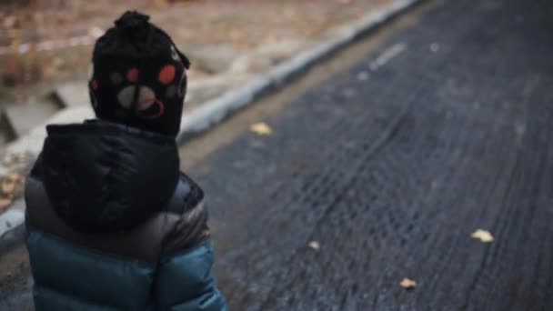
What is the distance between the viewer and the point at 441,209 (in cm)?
367

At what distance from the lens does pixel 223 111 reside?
15.5 feet

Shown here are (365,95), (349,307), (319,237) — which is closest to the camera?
(349,307)

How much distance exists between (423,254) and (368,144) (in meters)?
1.43

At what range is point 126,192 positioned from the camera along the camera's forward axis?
5.23 ft

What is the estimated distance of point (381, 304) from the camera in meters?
2.83

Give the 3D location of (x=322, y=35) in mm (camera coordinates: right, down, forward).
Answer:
(573, -1492, 6719)

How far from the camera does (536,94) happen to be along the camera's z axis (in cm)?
568

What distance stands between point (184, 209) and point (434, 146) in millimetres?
3217

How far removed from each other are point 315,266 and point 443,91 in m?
3.24

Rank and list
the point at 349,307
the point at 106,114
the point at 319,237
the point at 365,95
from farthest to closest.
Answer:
the point at 365,95
the point at 319,237
the point at 349,307
the point at 106,114

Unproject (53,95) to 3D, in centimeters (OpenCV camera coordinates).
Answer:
(-215, -58, 519)

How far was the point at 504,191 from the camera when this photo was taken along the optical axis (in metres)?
3.90

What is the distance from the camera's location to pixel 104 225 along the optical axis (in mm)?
1611

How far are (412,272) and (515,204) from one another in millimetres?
1164

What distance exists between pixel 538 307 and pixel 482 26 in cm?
626

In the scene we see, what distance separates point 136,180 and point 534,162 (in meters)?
3.70

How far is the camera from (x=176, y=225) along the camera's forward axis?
172 centimetres

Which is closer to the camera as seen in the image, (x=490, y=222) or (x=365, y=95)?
(x=490, y=222)

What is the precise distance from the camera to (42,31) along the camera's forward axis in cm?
686

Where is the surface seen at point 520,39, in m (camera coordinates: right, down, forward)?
(3.43, -1.63, 7.57)

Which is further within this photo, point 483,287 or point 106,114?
point 483,287

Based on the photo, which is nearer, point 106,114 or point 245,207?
point 106,114
